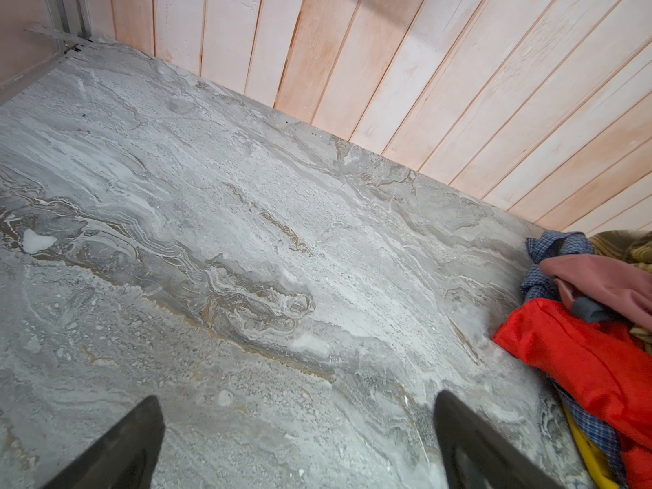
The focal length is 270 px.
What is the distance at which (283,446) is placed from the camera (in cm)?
18.6

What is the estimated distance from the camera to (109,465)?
2.37 inches

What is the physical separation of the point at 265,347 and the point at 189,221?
0.427 feet

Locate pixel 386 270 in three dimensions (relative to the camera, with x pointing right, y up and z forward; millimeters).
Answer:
(68, -29, 327)

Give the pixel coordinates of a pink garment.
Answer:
(617,287)

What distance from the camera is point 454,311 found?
1.114 feet

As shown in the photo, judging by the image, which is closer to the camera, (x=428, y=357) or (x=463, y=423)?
(x=463, y=423)

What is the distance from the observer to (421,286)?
33.9 centimetres

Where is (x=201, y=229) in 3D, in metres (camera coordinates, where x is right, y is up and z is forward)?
(-0.119, 0.013, 0.249)

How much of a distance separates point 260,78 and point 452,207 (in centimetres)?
36.0

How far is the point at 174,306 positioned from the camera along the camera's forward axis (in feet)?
0.663

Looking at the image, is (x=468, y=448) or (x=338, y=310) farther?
(x=338, y=310)

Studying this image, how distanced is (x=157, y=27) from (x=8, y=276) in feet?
1.196

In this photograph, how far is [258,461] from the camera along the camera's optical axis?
0.574 ft

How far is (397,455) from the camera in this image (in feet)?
0.717

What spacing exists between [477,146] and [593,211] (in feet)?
0.957

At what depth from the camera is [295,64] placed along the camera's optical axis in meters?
0.402

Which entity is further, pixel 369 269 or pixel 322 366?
pixel 369 269
